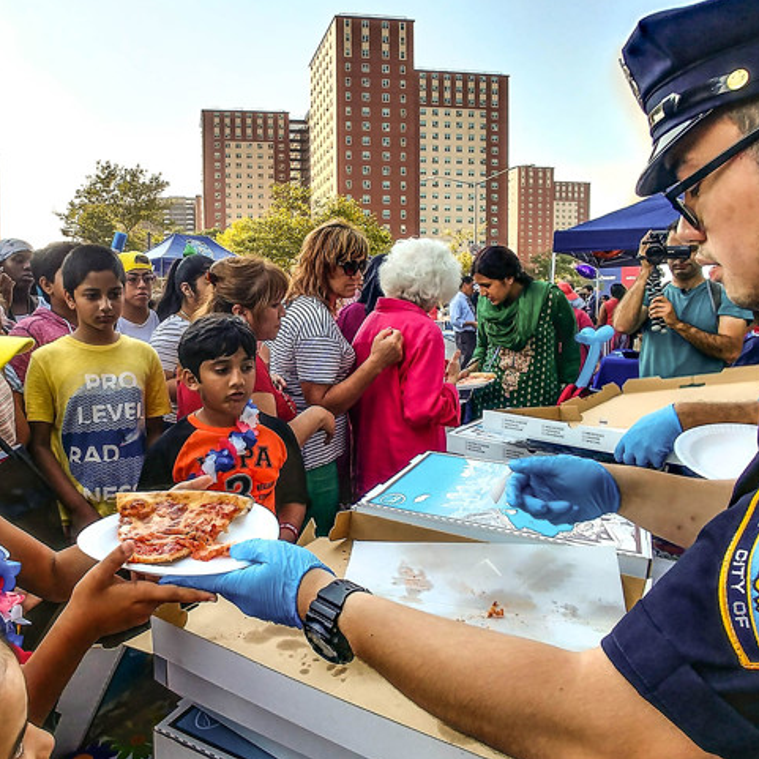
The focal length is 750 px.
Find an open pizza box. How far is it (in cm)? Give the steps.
Position in the image: (341, 698)
Edges: (166, 684), (639, 594)
Span in pixels = √((639 − 166)² + (684 − 594)²) = 481 px
True span ≈ 39.4 cm
Depth = focal length × true span / span in pixels = 750 × 39.4 / 481 = 61.4 cm
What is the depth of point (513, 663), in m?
0.561
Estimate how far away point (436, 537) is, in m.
0.841
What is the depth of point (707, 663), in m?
0.490
